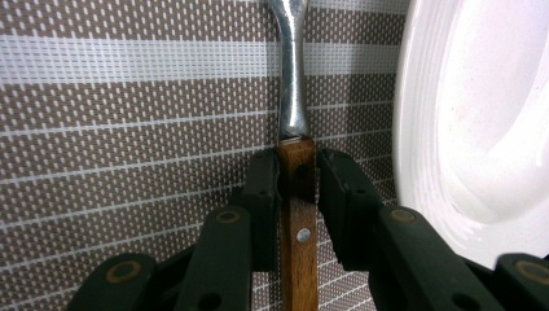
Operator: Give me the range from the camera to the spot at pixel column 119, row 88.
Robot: 7.9 cm
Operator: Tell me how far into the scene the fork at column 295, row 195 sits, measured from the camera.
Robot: 8.9 cm
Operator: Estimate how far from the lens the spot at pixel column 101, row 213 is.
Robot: 8.7 cm
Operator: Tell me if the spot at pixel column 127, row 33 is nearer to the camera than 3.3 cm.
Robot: no
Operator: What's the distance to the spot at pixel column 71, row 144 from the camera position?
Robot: 7.8 cm
